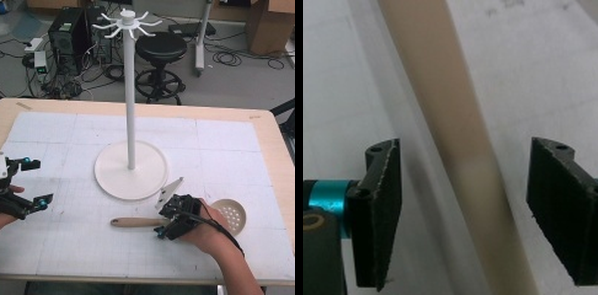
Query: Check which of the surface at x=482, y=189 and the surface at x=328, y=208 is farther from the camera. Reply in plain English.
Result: The surface at x=482, y=189 is further away.
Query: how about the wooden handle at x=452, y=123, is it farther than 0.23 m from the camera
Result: No.
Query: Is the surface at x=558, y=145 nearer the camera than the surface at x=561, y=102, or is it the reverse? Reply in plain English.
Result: It looks like the surface at x=558, y=145 is nearer.
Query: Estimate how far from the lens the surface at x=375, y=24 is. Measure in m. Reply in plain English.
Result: 0.122 m.
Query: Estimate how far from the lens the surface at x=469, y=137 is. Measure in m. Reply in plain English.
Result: It's roughly 0.113 m from the lens.
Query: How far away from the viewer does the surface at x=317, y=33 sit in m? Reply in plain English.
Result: The depth is 0.120 m.
